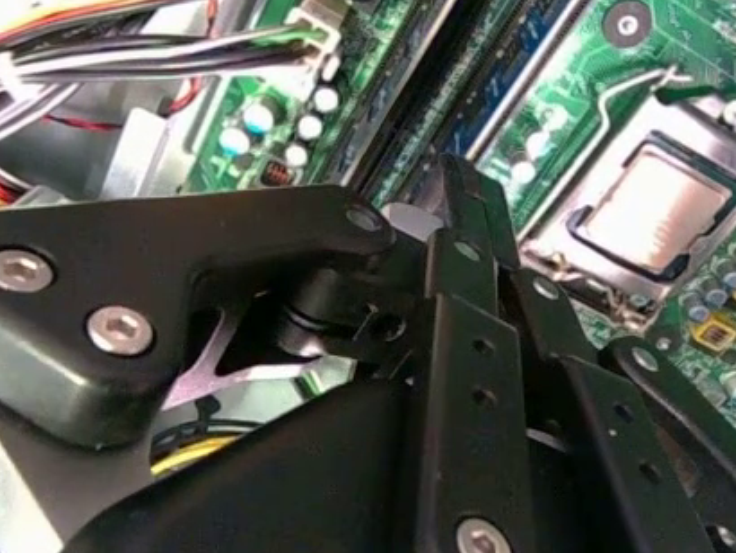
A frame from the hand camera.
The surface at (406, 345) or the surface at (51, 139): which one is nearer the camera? The surface at (406, 345)
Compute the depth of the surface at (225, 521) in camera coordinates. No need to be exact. 65 mm
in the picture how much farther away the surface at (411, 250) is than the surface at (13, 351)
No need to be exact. 59 mm
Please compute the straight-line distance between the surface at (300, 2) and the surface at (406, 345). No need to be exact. 92 mm
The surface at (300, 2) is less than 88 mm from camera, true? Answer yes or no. No
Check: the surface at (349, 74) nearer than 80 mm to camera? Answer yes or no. No
